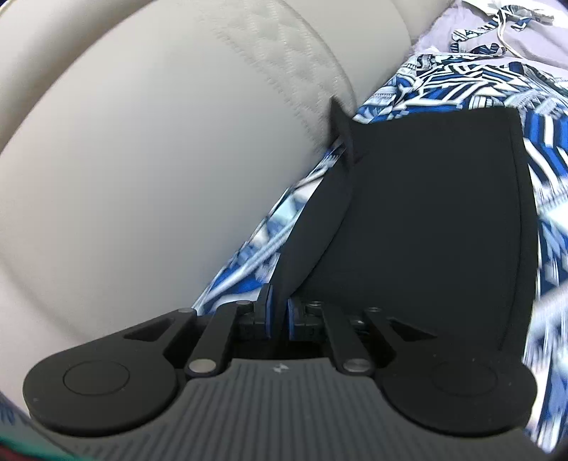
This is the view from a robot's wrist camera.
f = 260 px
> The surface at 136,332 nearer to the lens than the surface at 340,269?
Yes.
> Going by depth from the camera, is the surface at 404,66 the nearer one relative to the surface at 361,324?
No.
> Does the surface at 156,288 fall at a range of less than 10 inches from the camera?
Yes.
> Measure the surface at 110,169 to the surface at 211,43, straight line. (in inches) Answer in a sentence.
From the surface at 110,169 to the surface at 211,43 it is 5.0 inches.
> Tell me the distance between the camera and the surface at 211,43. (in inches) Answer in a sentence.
The camera's distance to the surface at 211,43 comes out to 6.8 inches.
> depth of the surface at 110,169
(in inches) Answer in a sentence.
The z-distance from the camera to the surface at 110,169 is 6.5 inches.
